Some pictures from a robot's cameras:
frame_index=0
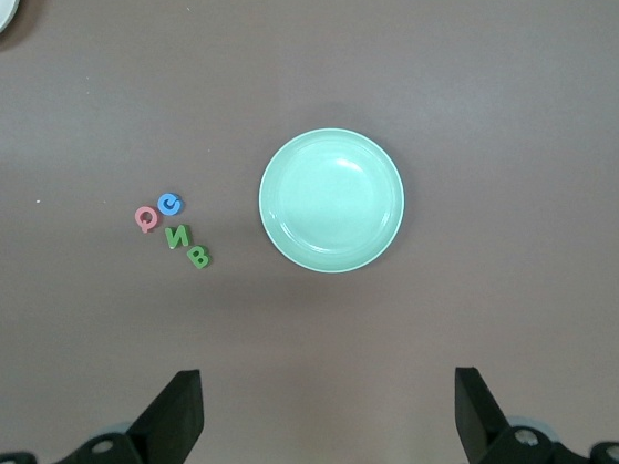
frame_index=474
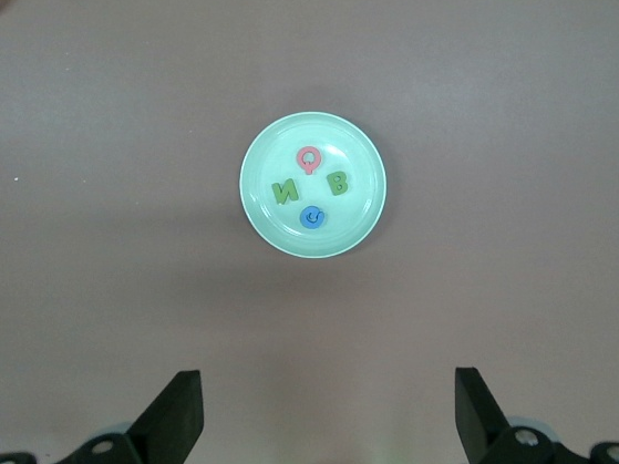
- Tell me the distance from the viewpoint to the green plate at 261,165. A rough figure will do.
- 23 inches
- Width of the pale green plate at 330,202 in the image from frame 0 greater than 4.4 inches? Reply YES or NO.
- YES
